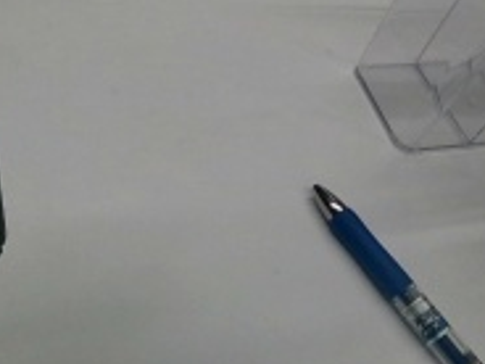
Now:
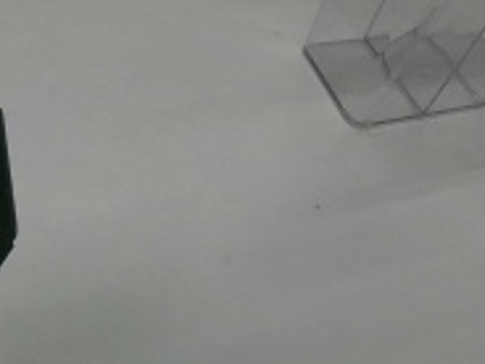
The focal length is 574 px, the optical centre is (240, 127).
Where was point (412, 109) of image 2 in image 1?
[459, 138]
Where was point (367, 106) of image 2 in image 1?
[415, 132]
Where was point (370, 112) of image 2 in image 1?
[417, 137]
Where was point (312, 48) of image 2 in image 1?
[364, 70]
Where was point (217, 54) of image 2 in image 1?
[270, 67]
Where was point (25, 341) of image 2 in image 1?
[78, 332]
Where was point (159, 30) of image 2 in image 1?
[215, 40]
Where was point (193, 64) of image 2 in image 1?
[247, 76]
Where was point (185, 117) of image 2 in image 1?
[237, 127]
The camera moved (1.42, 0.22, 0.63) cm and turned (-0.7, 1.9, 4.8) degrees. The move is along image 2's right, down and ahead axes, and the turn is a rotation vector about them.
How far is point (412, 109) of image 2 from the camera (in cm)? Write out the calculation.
Match in image 1: (459, 138)
Lens distortion: small
Without the rotation = (459, 138) rotated by (0.7, -1.9, -4.8) degrees = (437, 114)
Disparity in x = 437 - 412 = 25 px
Pixels from centre = 437 - 240 = 197 px
Depth = (focal length * move right - pixels from centre * move ahead) / disparity = (574 * 1.42 - 197 * 0.63) / 25 = (815.08 - 124.11) / 25 = 690.97 / 25 = 27.6 cm
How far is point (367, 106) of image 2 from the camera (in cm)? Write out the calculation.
Match in image 1: (415, 132)
Lens distortion: small
Without the rotation = (415, 132) rotated by (0.7, -1.9, -4.8) degrees = (394, 111)
Disparity in x = 394 - 367 = 27 px
Pixels from centre = 394 - 240 = 154 px
Depth = (focal length * move right - pixels from centre * move ahead) / disparity = (574 * 1.42 - 154 * 0.63) / 27 = (815.08 - 97.02) / 27 = 718.06 / 27 = 26.6 cm
